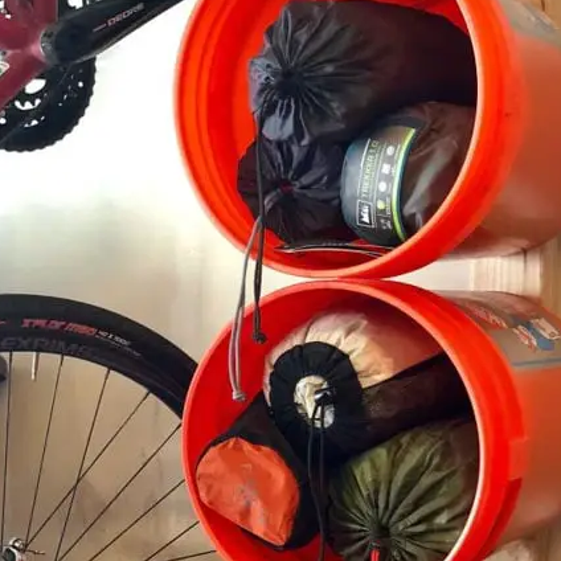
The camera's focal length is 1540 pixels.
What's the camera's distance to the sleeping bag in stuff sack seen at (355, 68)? Maybe 4.2 feet.
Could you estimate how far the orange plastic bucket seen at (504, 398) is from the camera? About 4.3 feet.
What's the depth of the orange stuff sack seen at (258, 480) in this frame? Maybe 4.4 feet.
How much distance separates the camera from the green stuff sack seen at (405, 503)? It's roughly 4.3 feet from the lens.
